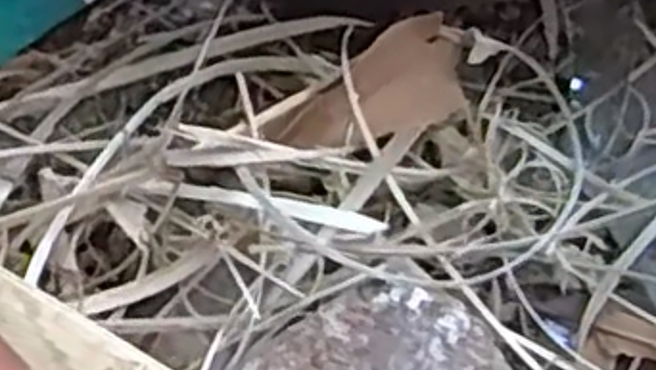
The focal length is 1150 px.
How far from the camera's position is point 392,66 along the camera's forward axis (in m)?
0.41

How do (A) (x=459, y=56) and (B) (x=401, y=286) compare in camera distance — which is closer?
(B) (x=401, y=286)

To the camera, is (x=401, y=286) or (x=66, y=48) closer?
(x=401, y=286)

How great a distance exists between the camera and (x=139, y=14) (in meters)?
0.45

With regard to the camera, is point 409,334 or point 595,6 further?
point 595,6

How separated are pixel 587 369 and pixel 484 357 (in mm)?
66

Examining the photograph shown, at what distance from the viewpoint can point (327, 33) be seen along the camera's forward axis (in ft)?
1.40

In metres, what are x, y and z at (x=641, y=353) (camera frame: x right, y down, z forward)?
(0.111, 0.060, 0.406)

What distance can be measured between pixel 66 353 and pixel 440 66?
0.17 metres

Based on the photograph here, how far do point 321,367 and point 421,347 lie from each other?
0.03 m

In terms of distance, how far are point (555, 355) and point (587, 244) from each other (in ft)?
0.14

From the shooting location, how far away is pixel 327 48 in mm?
434

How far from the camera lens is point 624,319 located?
408 mm

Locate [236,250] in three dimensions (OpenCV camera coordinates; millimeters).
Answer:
(-31, 22, 389)

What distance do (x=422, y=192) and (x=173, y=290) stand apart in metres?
0.10

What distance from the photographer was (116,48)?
1.447ft

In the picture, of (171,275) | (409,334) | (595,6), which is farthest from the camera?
(595,6)

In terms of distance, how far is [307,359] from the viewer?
1.165 ft

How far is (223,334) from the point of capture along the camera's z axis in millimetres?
370

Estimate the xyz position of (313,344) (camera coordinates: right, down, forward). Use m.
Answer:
(-0.004, 0.049, 0.356)

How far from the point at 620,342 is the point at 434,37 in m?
0.13

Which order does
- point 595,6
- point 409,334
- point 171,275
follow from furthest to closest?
point 595,6 → point 171,275 → point 409,334

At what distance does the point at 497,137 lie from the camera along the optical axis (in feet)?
1.34
